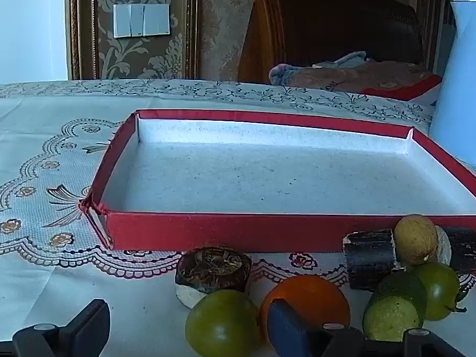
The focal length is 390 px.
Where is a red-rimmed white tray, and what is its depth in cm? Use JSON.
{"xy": [182, 178], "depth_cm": 33.5}
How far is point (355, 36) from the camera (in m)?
1.564
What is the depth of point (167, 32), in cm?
101.6
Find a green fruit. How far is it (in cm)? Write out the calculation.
Position in the image: (220, 329)
Edge pixels: (184, 330), (256, 322)
Apparent size = sqrt((256 - 184)**2 + (330 - 322)**2) = 72 px
Actual size ~ 3.2 cm
Distance from the camera = focal length * actual size / apparent size = 390 * 3.2 / 72 = 17.3 cm
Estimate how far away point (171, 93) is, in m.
0.594
